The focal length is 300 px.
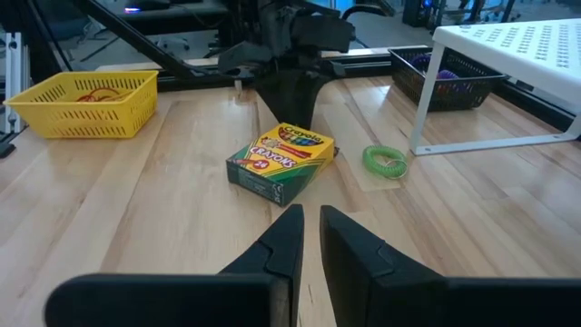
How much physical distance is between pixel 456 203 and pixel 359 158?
0.109 m

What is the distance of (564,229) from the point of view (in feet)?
0.818

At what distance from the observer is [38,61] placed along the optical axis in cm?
45.2

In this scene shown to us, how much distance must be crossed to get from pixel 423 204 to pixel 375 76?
1.116ft

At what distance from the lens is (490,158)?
334 mm

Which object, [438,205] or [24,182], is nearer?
[438,205]

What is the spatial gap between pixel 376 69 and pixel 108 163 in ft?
1.520

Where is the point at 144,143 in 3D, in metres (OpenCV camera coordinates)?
(-0.184, -0.029, 0.379)

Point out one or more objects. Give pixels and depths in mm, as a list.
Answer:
- box (282, 162): 290 mm

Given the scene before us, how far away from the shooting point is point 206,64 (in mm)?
598

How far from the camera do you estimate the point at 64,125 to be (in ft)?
1.218

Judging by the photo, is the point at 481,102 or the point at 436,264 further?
the point at 481,102

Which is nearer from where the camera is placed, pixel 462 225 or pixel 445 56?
pixel 462 225

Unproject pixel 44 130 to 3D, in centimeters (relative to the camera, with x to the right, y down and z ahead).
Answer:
(-31.6, -4.6, 37.9)

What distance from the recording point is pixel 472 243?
0.239 m

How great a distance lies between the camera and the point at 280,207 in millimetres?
280

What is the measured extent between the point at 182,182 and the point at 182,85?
0.265m

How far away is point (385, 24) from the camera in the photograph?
4019 mm
